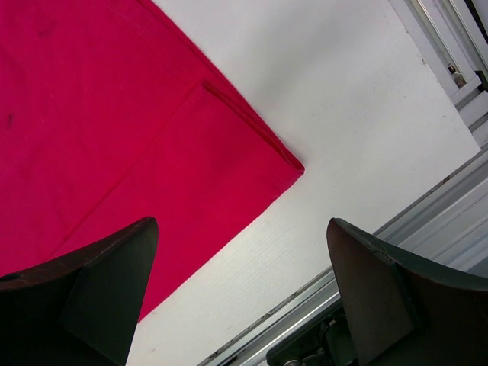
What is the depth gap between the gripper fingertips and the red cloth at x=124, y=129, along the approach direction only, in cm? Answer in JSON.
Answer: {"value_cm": 11.9}
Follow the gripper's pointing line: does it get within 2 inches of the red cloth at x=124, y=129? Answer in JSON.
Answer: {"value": false}
